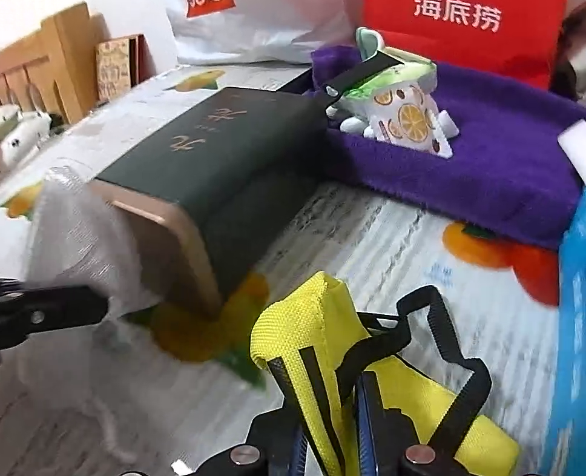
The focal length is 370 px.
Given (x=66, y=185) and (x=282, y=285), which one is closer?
(x=66, y=185)

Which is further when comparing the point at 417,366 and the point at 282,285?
the point at 282,285

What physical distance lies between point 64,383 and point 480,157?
1.006 feet

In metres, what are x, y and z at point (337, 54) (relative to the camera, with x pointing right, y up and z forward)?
(0.041, 0.190, 0.349)

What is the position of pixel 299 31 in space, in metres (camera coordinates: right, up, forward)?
(0.001, 0.247, 0.395)

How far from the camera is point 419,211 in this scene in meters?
0.217

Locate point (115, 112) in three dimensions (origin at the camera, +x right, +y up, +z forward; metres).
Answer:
(-0.213, 0.155, 0.395)

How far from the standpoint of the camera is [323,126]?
0.677 ft

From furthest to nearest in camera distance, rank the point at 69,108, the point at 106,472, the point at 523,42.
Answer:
the point at 69,108 > the point at 523,42 > the point at 106,472

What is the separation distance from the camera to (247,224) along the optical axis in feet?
0.556

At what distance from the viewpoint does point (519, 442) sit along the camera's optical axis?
0.114 m

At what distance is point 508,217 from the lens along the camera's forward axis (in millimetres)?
184

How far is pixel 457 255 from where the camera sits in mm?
190

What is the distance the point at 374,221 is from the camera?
0.706ft

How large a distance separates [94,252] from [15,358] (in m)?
0.070

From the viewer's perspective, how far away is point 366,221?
21.6cm

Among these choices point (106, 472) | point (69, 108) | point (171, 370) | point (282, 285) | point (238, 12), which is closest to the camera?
point (106, 472)

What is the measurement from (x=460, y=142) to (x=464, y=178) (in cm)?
10.4

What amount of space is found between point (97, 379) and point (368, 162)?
187 millimetres

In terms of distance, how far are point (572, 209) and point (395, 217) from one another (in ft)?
0.348

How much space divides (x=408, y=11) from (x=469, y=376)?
1.273ft

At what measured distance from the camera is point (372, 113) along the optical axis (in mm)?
236
